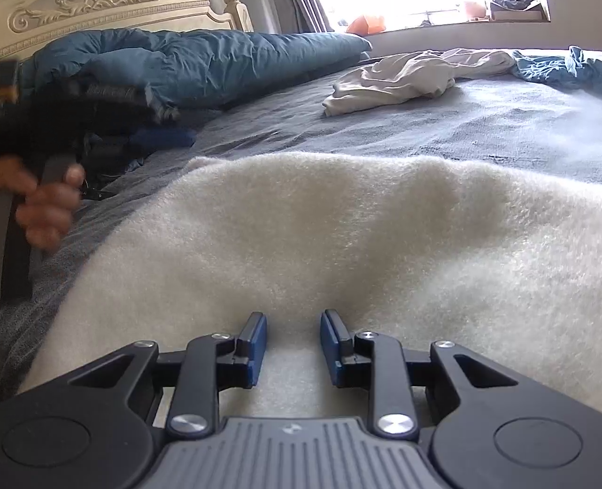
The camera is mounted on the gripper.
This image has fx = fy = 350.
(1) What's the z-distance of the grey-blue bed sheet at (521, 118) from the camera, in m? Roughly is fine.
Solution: About 0.34 m from the camera.
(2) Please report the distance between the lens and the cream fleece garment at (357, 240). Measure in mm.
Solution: It's about 165 mm away.
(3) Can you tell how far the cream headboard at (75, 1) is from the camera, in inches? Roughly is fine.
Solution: Roughly 35 in.
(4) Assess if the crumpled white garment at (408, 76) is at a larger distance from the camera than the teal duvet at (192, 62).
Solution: No.
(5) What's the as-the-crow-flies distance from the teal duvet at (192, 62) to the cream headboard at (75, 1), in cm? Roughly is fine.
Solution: Roughly 75 cm.
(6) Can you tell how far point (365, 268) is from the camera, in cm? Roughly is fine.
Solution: The depth is 16 cm.
